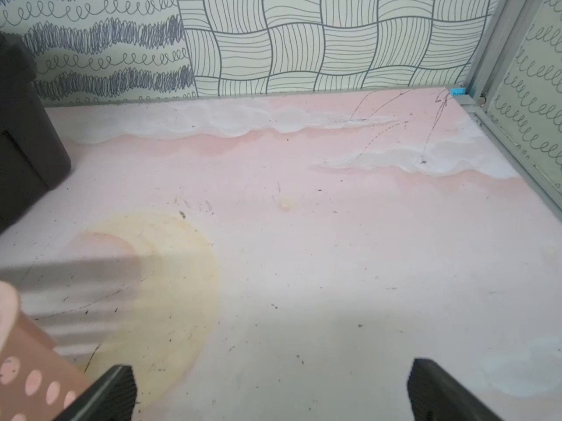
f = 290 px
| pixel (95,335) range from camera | 18.4 cm |
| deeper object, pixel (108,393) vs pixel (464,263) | pixel (464,263) |
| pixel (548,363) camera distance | 17.7 cm |
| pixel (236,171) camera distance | 28.9 cm |
